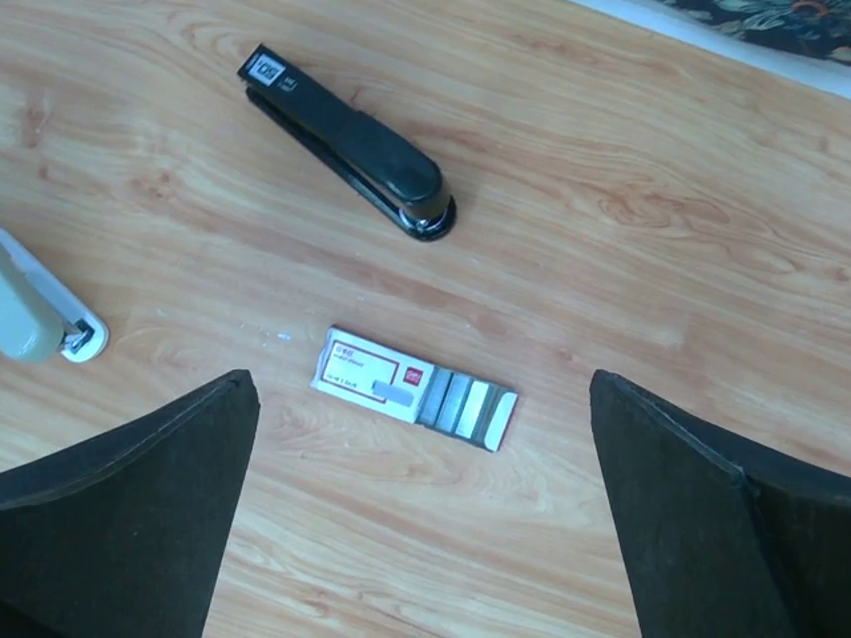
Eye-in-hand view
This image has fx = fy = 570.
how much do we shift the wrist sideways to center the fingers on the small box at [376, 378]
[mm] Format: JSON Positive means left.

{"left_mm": 23}

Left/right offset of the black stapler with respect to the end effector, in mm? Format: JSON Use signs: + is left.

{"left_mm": 25}

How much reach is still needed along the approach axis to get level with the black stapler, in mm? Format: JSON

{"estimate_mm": 173}

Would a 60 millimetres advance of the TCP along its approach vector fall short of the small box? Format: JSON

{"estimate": true}

